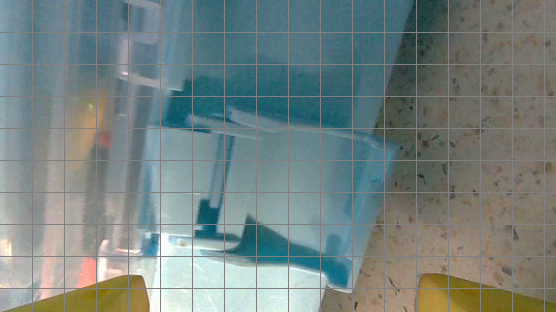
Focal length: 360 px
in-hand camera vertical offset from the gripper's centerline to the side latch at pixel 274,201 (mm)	16 up
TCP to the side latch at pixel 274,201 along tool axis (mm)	19
